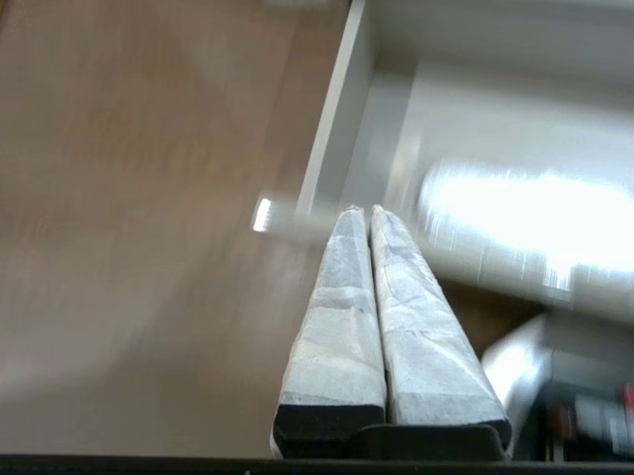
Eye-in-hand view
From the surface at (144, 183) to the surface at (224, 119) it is 27 cm.
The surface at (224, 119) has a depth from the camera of 112 cm.
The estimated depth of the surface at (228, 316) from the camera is 104 cm.
